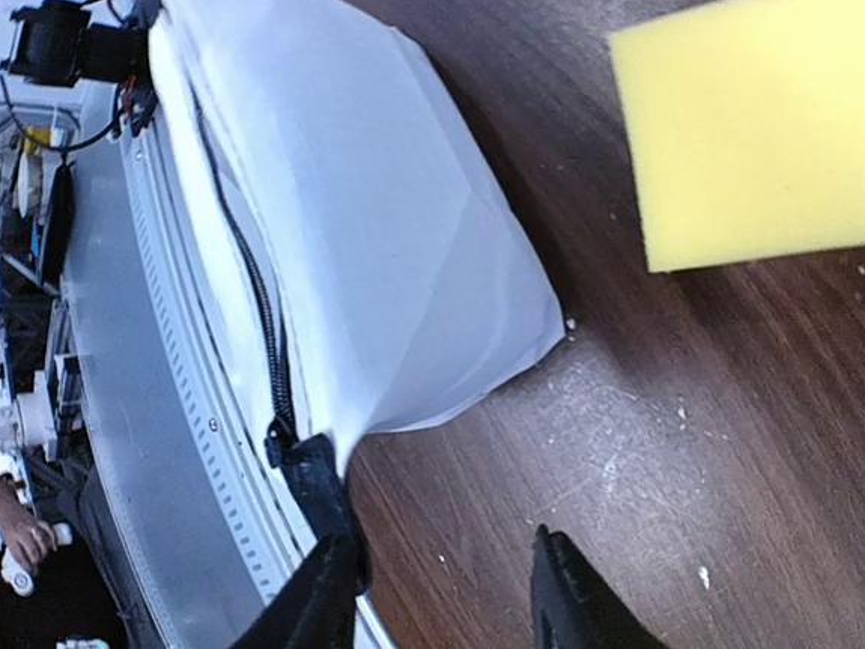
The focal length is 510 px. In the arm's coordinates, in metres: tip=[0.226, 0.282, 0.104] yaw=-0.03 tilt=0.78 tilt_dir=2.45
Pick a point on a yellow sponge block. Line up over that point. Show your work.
Yellow sponge block: pixel (766, 98)
Spot straight below the gripper: (608, 445)
Error right in the picture ~ 0.060 m
Error up in the picture ~ 0.099 m
Picture right, in the arm's axes = (cos(yaw), sin(yaw)) = (cos(-0.03), sin(-0.03)) = (1.000, -0.030)
Picture up, in the arm's axes = (-sin(yaw), cos(yaw)) = (0.030, 1.000)
Move = error right * picture right + error up * picture up = 0.060 * (1.000, -0.030) + 0.099 * (0.030, 1.000) = (0.063, 0.097) m
Target = tip + move = (0.226, 0.282) + (0.063, 0.097) = (0.289, 0.379) m
Distance to move = sqrt(0.063**2 + 0.097**2) = 0.116 m
Lined up to begin with (within 0.02 m)? 0.116 >= 0.02, so no
